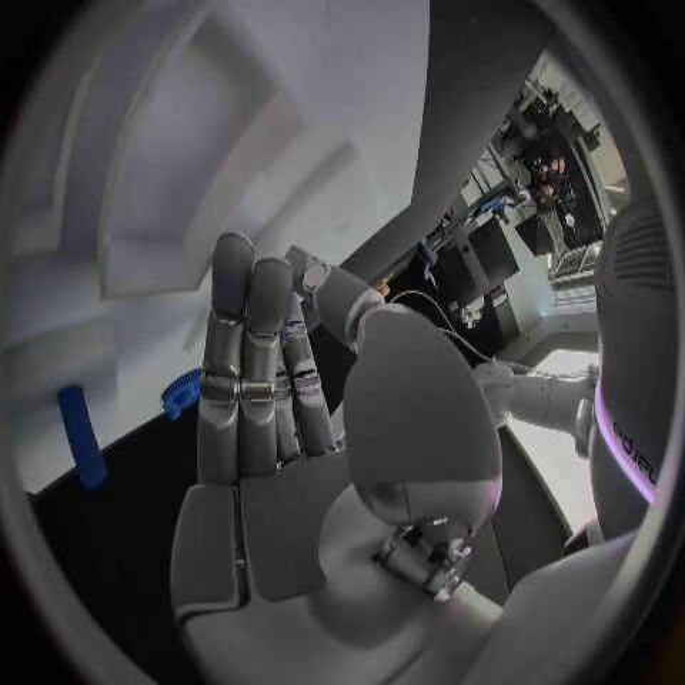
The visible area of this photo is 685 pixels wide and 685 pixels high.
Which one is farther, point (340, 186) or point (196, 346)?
point (196, 346)

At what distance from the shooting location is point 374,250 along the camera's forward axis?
324 millimetres

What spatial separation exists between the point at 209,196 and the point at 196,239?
1.9cm

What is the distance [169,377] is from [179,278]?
128mm

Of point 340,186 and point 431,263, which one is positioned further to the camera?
point 431,263

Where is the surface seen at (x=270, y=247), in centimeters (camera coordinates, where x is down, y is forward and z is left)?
(-4.9, 11.4, 4.3)

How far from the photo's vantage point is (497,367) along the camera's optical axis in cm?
34.8

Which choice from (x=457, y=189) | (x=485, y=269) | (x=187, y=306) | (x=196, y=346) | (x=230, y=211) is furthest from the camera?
(x=485, y=269)

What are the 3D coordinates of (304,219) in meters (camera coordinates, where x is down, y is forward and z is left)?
(-0.063, 0.113, 0.021)

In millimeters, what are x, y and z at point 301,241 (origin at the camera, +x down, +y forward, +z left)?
(-60, 135, 26)

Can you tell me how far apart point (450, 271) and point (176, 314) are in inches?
49.92

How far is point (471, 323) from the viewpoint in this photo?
1.834m

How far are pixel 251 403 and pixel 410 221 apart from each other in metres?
0.333

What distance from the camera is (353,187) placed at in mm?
117

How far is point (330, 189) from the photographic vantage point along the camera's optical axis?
104 millimetres

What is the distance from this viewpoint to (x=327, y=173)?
3.57 inches

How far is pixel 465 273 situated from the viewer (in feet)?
3.090

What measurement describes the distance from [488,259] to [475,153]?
37.14 inches

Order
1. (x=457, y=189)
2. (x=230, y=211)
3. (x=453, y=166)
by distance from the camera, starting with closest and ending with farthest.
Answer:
(x=230, y=211), (x=453, y=166), (x=457, y=189)

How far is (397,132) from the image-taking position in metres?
0.088

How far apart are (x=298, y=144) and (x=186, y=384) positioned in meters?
0.216

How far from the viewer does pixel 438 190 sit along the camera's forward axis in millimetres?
234

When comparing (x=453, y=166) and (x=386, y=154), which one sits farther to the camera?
(x=453, y=166)
